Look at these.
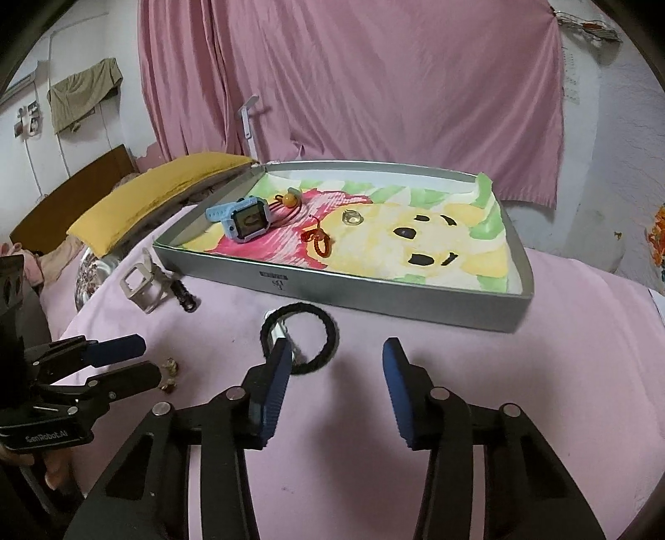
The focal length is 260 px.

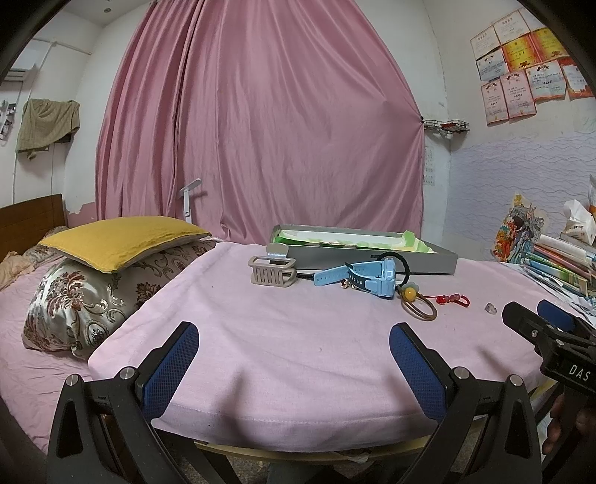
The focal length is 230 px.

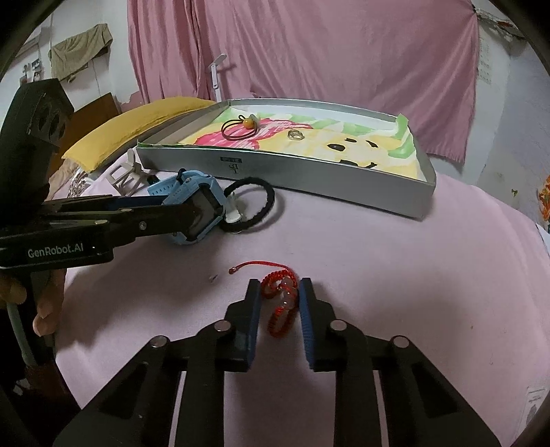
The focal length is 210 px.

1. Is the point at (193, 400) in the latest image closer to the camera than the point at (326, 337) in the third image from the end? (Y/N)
Y
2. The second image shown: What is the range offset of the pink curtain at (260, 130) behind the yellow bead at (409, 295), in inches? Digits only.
38.1
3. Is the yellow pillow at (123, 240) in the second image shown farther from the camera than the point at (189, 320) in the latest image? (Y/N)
Y
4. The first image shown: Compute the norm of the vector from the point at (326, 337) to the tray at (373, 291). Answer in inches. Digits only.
1.8
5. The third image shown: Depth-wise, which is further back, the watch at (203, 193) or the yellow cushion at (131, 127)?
yellow cushion
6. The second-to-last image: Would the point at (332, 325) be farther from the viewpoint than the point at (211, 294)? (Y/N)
N
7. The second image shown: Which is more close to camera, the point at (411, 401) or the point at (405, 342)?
point at (405, 342)
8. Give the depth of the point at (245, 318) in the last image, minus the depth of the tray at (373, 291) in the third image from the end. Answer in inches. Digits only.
-3.0
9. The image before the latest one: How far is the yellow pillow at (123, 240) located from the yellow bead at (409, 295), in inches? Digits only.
24.6
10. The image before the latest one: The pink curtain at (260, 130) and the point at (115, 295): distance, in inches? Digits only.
47.6
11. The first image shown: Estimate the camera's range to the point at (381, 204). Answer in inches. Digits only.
11.7
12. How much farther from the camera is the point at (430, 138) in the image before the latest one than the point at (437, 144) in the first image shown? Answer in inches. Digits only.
9.8
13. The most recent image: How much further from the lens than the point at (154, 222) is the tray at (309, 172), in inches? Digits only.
2.1
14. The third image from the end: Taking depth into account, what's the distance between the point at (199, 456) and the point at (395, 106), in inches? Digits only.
47.5
